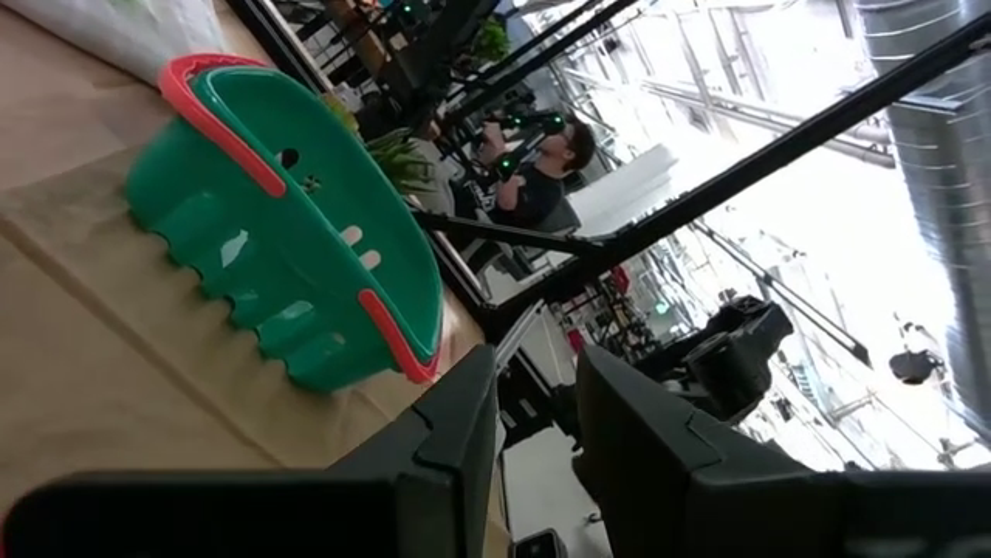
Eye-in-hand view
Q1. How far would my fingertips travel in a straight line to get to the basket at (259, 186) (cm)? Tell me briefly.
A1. About 21.2 centimetres straight-line.

